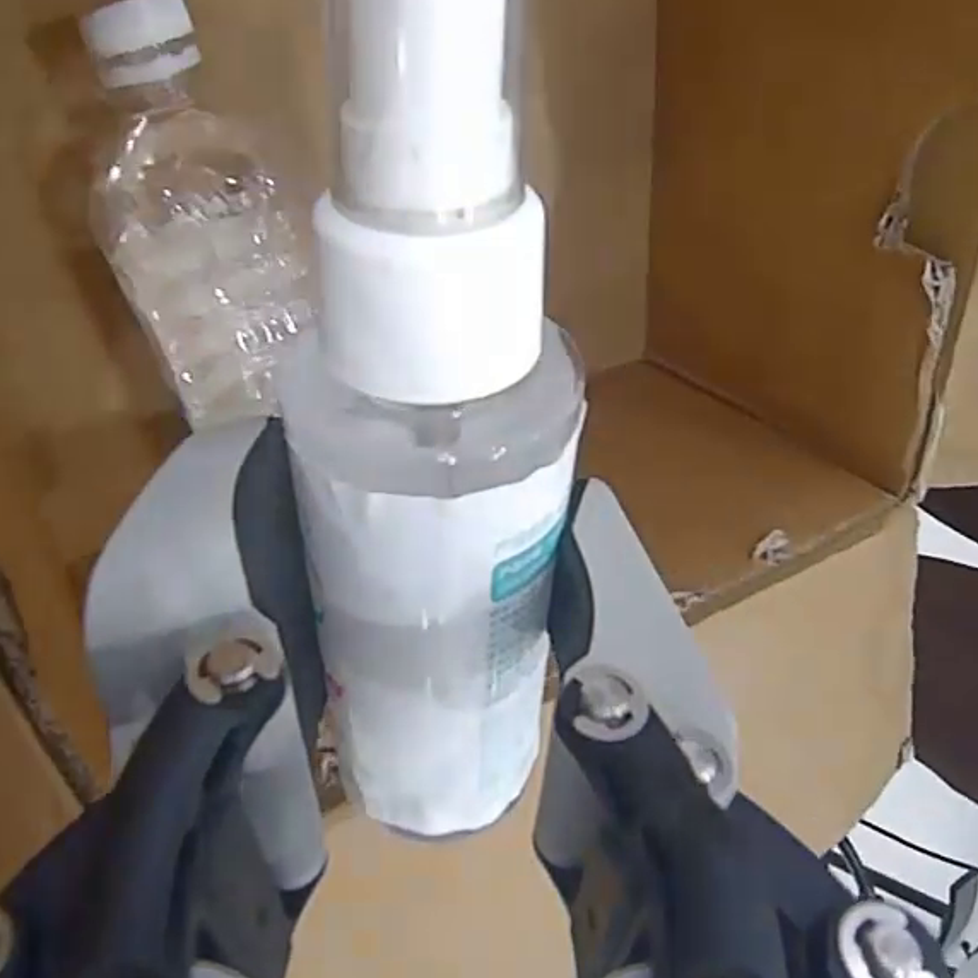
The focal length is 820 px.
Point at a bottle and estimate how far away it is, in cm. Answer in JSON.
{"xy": [192, 226], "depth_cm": 25.9}
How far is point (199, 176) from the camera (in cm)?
25.8
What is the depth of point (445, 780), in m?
0.135
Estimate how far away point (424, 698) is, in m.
0.123
